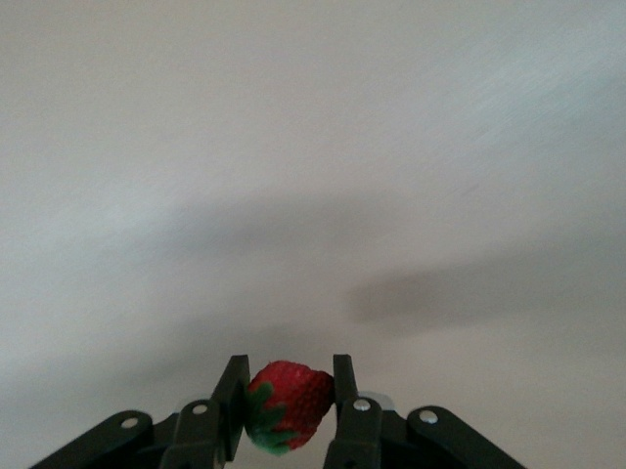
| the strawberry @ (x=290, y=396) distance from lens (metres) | 0.135 |
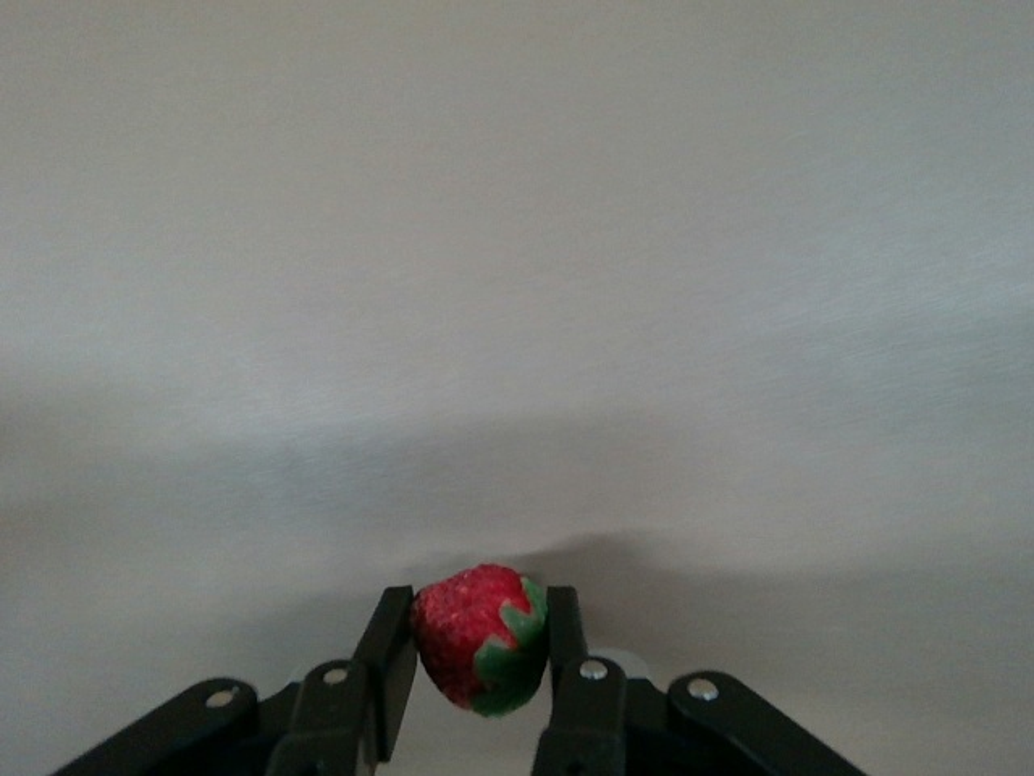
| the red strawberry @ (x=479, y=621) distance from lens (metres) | 0.133 |
